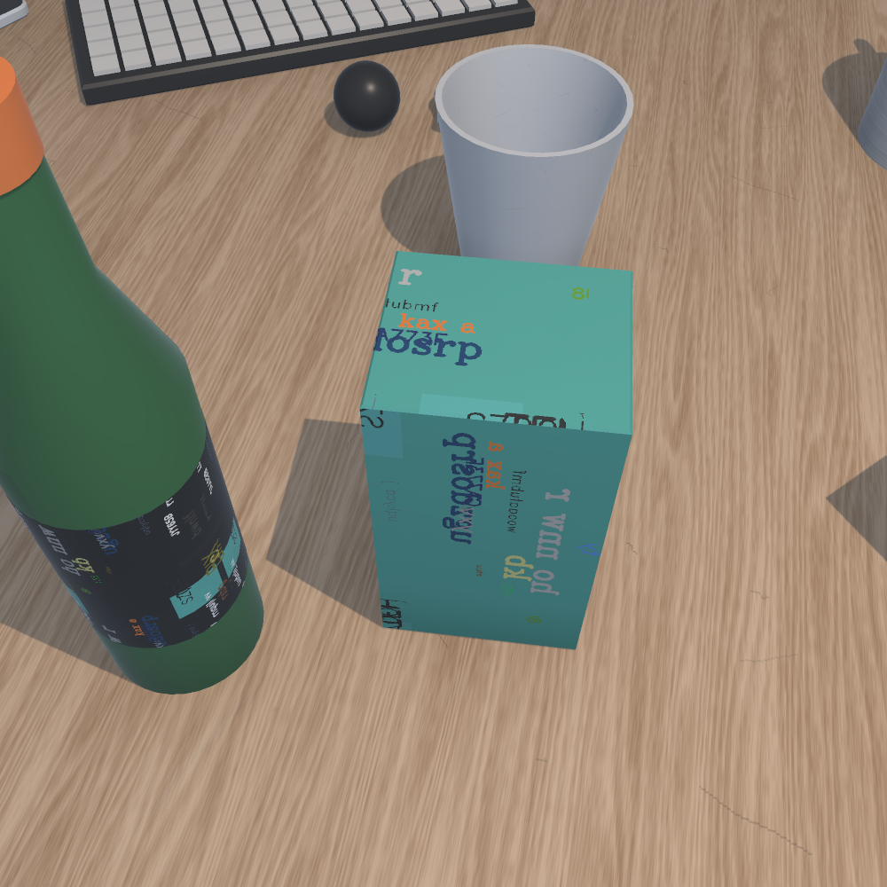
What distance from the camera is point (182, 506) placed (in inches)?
10.72

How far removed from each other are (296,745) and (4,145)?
230 mm

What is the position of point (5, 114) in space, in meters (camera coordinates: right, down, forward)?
(-0.086, -0.065, 0.184)

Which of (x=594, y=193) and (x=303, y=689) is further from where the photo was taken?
(x=594, y=193)

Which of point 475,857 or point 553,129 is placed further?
point 553,129

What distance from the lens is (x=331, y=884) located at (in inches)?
12.21

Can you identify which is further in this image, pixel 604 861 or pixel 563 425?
pixel 604 861

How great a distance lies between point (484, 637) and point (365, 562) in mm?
59

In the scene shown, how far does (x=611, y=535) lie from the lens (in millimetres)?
393

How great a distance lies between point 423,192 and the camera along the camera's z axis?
533 millimetres

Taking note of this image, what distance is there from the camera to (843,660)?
35.9 centimetres

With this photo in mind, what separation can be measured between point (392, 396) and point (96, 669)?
0.595 feet

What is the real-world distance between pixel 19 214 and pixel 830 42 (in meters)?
0.60

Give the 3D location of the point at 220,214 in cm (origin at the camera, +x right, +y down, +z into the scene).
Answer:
(-12.4, -12.8, 52.1)

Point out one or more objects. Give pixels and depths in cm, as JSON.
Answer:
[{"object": "ball", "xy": [366, 96], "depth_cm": 53.8}]

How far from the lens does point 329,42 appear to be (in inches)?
23.82

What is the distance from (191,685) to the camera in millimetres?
346

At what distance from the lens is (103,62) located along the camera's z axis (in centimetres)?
58.4
